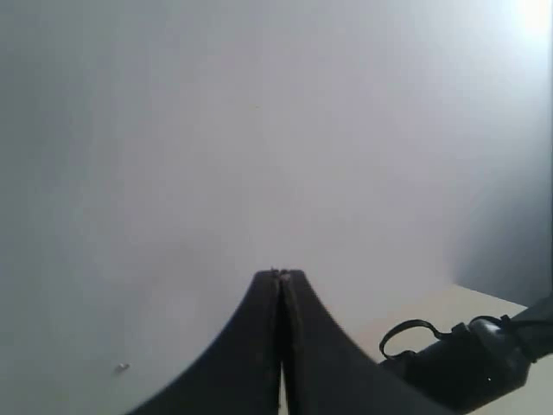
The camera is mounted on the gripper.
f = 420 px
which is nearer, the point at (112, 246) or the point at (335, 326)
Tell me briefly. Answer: The point at (335, 326) is closer to the camera.
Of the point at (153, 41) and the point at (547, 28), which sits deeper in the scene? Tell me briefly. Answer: The point at (547, 28) sits farther back.
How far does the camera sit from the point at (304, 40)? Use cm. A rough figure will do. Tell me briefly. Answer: 77 cm from the camera.
